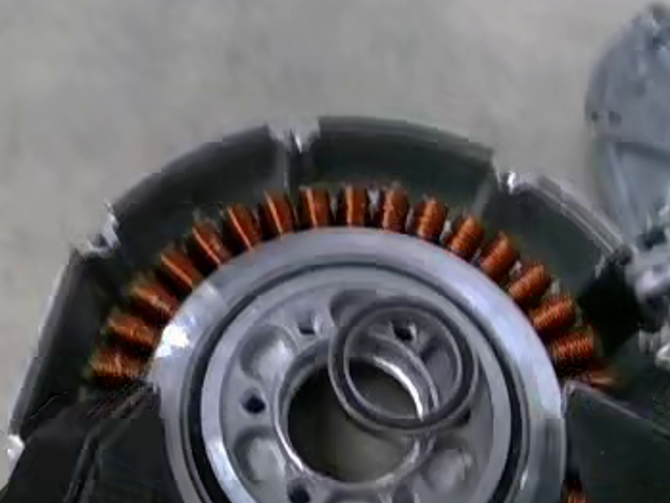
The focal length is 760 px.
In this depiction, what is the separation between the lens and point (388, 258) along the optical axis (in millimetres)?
117

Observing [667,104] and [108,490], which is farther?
[667,104]

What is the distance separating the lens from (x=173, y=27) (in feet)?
0.541

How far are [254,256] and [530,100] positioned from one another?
0.261 feet

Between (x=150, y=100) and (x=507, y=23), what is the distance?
0.080 metres

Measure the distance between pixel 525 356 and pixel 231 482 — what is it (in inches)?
1.79

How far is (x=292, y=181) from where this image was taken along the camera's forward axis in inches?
4.88

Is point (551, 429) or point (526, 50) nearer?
point (551, 429)

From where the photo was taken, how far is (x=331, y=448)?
11.1 centimetres

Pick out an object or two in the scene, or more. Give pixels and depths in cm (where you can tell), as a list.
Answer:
- thin loose ring (402, 365)
- motor housing (346, 471): 11.0 cm

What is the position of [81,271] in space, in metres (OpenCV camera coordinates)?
(-0.037, 0.003, 0.110)

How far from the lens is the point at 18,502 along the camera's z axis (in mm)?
65

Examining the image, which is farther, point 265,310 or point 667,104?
point 667,104

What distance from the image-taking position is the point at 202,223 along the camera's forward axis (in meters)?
0.117

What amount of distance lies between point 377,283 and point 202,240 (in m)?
0.027

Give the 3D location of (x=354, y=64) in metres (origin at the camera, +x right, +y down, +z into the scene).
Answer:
(0.004, -0.039, 0.165)

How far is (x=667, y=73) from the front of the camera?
0.469ft

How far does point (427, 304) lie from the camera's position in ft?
0.372
